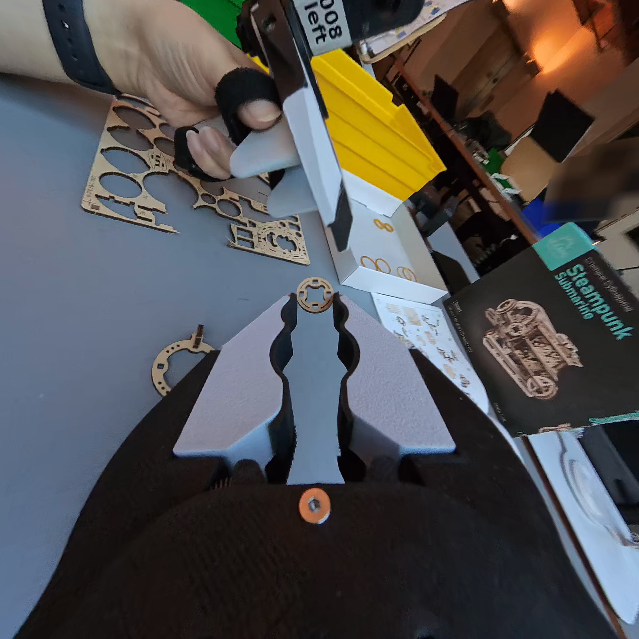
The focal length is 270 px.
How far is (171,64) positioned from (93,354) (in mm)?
174

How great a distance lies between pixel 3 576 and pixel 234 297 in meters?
0.167

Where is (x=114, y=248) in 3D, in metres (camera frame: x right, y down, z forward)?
(-0.137, -0.047, 0.179)

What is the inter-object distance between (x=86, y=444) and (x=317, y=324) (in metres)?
0.172

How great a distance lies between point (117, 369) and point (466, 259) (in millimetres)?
661

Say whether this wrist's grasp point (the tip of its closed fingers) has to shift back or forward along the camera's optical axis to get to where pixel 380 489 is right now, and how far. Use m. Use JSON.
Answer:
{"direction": "back", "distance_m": 0.101}

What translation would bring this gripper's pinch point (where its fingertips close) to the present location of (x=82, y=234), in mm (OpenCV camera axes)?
(-151, -41, 19)

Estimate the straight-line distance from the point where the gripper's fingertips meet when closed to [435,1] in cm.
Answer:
110.6

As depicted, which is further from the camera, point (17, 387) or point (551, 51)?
point (551, 51)

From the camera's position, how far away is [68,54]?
16.7cm

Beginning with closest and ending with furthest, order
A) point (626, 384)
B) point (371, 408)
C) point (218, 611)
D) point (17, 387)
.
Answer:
point (218, 611)
point (371, 408)
point (17, 387)
point (626, 384)

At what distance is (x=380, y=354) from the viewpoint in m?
0.092

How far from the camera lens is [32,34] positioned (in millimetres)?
161

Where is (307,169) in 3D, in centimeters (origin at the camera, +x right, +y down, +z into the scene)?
(-0.6, -7.5, 13.4)

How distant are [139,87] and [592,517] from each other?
63.7 cm

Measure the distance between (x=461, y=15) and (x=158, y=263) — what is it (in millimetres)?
7695

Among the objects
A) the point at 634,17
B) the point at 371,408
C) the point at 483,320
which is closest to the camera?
the point at 371,408

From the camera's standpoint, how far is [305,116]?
0.131 m

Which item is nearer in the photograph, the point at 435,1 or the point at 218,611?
the point at 218,611

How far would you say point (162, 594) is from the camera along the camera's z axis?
0.040 m

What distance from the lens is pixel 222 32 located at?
0.475 m

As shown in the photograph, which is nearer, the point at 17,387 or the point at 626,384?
the point at 17,387

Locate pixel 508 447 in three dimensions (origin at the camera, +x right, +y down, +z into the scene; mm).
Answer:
(45, 31, 64)

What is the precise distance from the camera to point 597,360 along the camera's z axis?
0.269 metres

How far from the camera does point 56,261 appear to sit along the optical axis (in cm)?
15.7

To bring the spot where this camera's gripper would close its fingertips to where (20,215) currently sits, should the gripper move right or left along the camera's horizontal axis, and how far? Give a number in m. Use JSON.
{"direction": "left", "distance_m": 0.174}

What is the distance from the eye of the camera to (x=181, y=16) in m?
0.152
